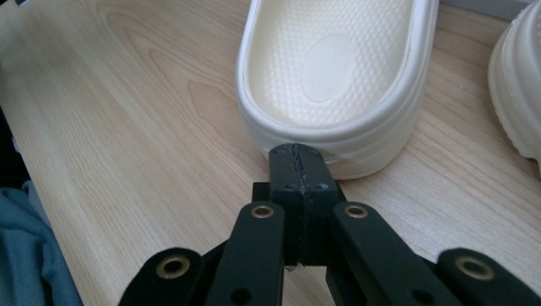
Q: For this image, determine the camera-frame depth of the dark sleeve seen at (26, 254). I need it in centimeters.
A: 16.9 cm
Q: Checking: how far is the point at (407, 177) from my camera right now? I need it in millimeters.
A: 133 mm
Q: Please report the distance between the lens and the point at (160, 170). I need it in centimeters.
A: 17.1 cm
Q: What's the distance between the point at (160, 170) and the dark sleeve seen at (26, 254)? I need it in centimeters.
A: 9.7 cm
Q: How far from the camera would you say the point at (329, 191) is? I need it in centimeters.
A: 7.6 cm
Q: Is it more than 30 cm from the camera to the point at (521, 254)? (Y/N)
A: N
